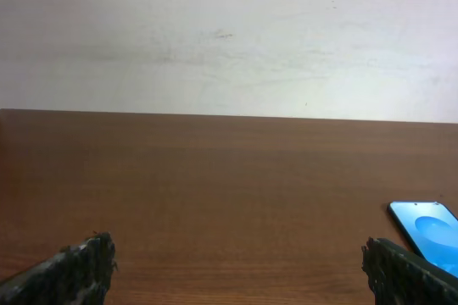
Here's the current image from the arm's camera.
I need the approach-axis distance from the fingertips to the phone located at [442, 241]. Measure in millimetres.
168 mm
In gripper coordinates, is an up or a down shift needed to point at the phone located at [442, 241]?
down
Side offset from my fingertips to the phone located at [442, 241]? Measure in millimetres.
right by 229 mm
